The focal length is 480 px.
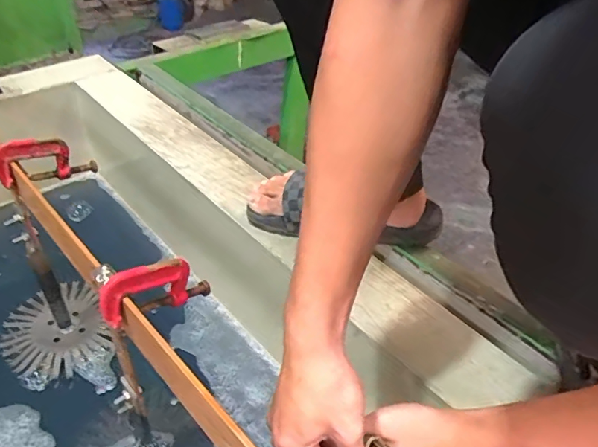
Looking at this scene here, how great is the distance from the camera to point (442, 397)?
493 millimetres

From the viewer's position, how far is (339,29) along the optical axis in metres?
0.290

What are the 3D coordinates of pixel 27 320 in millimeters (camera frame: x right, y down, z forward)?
(-477, 170, 782)

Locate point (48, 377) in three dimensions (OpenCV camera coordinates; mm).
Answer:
(-398, 245, 702)

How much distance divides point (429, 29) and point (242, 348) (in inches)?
24.10

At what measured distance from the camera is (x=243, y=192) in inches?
28.92

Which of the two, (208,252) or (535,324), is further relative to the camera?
(208,252)

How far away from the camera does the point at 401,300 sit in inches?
23.25

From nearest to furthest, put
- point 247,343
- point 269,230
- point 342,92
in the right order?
point 342,92, point 269,230, point 247,343

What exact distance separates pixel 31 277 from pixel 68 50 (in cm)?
68.1

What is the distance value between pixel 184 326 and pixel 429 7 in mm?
652

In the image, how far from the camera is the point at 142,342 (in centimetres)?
42.5

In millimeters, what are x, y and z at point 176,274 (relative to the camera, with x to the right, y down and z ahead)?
(-119, 49, 451)

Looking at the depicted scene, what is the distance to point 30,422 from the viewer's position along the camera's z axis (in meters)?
0.635

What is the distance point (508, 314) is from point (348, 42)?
43.2 cm

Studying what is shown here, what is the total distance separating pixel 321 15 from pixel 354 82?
0.535 ft

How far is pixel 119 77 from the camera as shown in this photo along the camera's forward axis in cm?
108.8

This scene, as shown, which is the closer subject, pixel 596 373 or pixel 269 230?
pixel 596 373

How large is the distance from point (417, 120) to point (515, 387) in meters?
0.352

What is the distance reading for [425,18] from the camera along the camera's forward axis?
11.29 inches

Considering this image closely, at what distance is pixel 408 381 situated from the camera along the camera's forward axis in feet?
1.725

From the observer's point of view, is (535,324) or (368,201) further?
(535,324)

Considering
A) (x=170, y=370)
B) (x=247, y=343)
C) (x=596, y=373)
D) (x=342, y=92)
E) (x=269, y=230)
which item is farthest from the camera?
(x=247, y=343)
